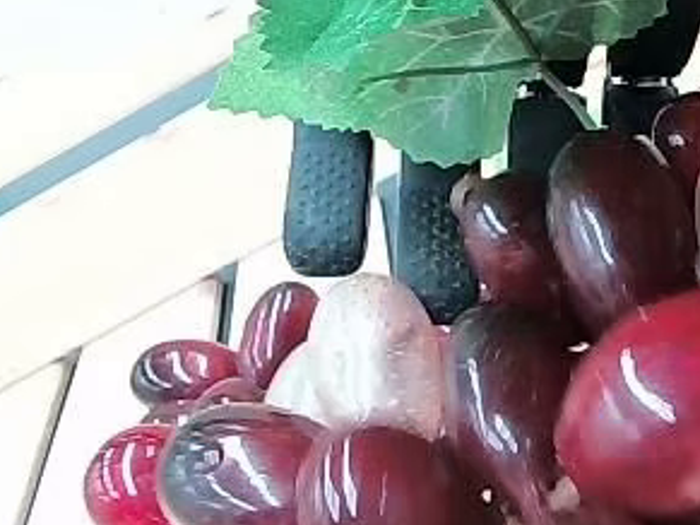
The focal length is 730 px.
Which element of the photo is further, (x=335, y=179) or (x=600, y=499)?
(x=335, y=179)

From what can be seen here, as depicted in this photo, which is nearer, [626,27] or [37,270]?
[626,27]

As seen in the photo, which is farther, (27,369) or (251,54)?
(27,369)

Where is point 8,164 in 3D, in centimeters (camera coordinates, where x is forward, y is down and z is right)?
(27.6, -3.5, -11.5)

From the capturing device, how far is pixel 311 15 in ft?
0.350

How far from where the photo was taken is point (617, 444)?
0.077 metres

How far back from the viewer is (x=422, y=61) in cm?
10.6

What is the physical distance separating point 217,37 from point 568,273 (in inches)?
7.27

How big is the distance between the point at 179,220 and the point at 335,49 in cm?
19.2

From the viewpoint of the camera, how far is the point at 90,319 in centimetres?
31.2

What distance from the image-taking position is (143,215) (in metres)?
0.288

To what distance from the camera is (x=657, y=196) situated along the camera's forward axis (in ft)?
0.288

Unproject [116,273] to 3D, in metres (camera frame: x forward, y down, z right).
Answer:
(0.301, 0.002, -0.086)

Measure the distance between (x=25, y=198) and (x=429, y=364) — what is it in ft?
0.742

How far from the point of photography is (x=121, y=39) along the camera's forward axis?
24.8 cm

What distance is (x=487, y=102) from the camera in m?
0.111

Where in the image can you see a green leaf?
(458, 46)

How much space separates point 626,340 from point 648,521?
1.9 centimetres
